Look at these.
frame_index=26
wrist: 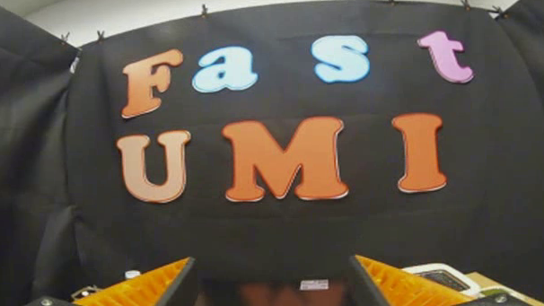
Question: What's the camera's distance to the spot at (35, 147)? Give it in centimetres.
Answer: Roughly 83.6 centimetres.

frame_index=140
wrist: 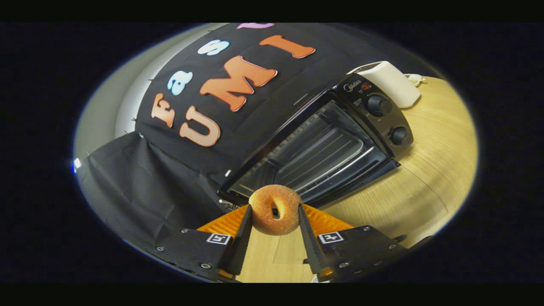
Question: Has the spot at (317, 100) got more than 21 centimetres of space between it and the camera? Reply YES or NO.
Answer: NO.

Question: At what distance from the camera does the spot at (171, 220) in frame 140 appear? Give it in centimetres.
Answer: Roughly 66.2 centimetres.

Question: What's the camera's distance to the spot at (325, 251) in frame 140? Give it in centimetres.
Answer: Roughly 5.5 centimetres.

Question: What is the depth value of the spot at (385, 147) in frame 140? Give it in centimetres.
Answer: Roughly 15.3 centimetres.

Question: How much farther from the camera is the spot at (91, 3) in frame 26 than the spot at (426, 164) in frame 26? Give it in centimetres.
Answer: Roughly 81.0 centimetres.

